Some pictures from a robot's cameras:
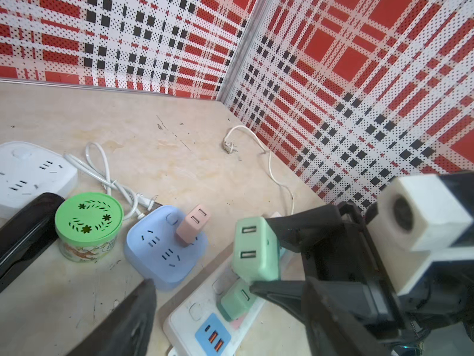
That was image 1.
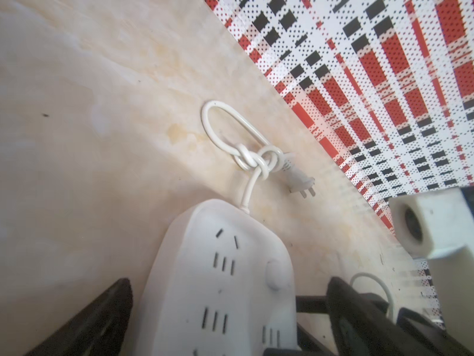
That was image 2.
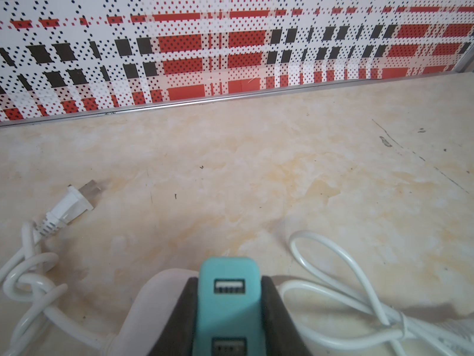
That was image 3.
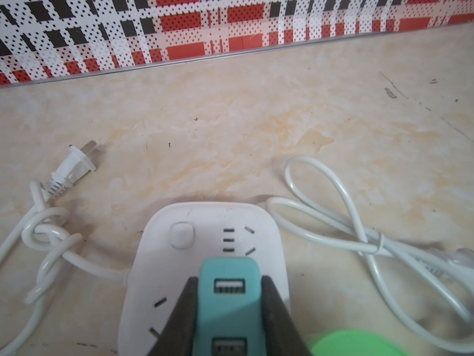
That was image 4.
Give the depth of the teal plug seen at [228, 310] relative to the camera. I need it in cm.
7.6 centimeters

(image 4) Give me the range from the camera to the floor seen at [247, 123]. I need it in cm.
24.3 centimeters

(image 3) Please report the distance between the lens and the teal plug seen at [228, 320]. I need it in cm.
7.5 centimeters

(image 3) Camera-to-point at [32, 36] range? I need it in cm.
25.2 centimeters

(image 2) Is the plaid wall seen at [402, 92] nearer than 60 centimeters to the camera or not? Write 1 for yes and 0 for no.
1

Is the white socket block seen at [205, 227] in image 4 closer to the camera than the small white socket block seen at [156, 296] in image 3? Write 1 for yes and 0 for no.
0

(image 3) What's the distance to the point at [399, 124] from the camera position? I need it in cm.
32.5 centimeters

